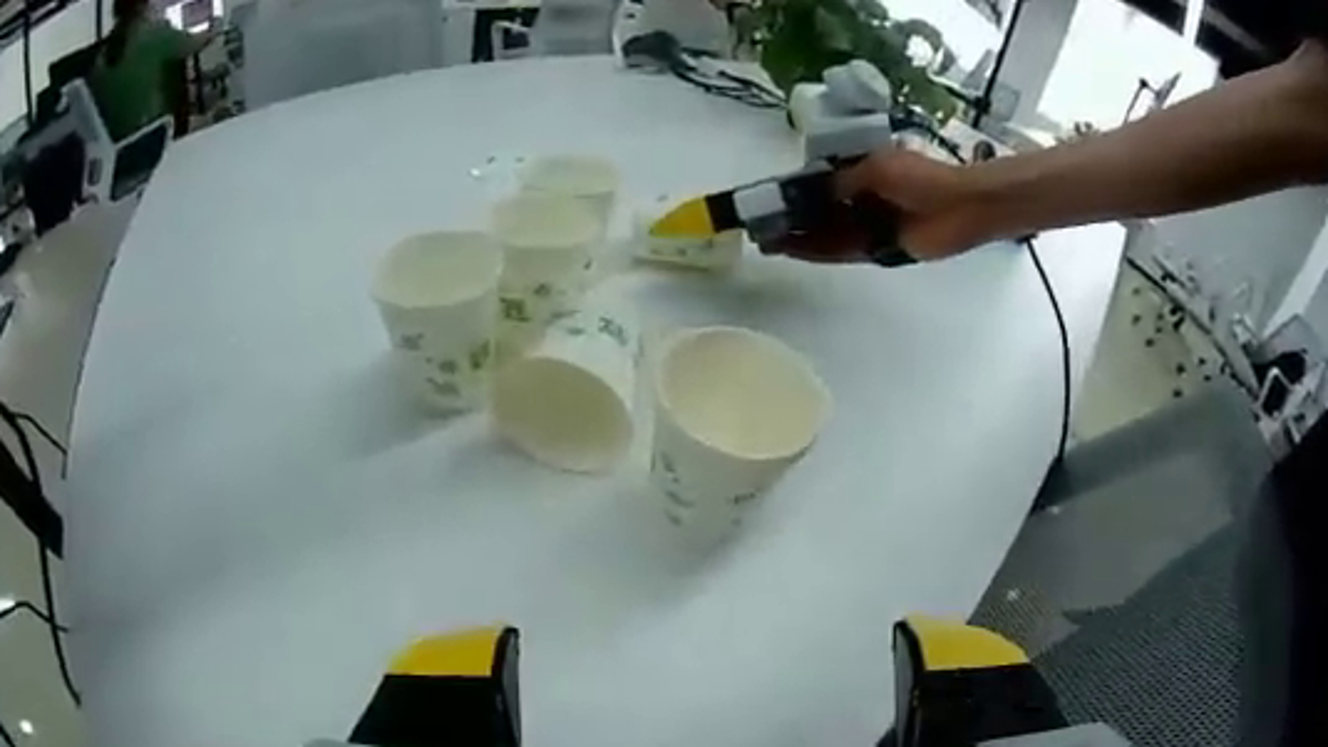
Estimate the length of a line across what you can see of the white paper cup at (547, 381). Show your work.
True span ≈ 6.8 cm
Opposite edges: (496, 377), (635, 389)
Span in the image = √((635 - 496)² + (389 - 377)²) = 140 px
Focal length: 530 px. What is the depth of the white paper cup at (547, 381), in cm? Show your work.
Distance from the camera = focal length · true span / span in the image = 530 · 6.8 / 140 = 25.7 cm
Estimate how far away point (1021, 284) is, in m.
0.618
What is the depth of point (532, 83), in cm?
81.4
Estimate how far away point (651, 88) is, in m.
0.900
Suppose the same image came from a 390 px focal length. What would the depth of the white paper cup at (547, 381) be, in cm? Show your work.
Distance from the camera = focal length · true span / span in the image = 390 · 6.8 / 140 = 18.9 cm
